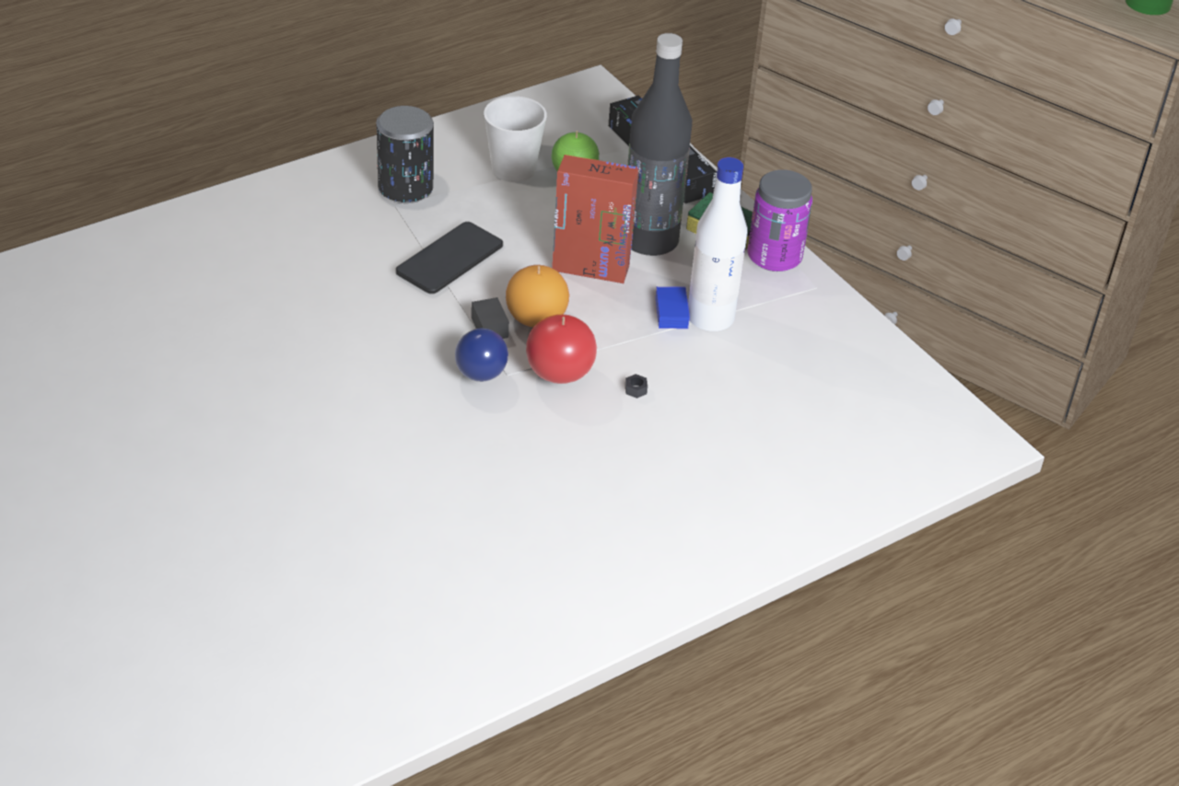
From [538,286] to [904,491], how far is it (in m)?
0.500

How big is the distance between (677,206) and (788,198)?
0.146 meters

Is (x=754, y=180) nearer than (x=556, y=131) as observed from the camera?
No

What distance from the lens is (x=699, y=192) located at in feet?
8.358

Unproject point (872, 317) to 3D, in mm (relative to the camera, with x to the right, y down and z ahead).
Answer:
(357, -95, 2398)

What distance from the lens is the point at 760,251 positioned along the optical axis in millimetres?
2434

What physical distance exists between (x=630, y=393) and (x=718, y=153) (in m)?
2.051

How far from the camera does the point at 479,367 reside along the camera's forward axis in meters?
2.229

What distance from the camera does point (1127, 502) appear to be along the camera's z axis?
3489mm

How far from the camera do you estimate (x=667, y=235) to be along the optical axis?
8.024ft

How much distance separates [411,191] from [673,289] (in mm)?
383

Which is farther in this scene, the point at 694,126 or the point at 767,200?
the point at 694,126

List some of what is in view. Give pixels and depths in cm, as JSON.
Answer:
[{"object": "nut", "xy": [638, 389], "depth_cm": 225.4}, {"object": "bottle", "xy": [718, 252], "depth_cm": 227.5}]

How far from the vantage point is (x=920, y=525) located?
216.0 cm

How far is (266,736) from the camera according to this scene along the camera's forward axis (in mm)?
1871

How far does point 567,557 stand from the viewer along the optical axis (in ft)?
6.789

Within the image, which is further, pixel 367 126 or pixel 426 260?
pixel 367 126

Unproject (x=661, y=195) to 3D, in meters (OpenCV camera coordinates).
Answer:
(0.091, -0.249, 2.397)
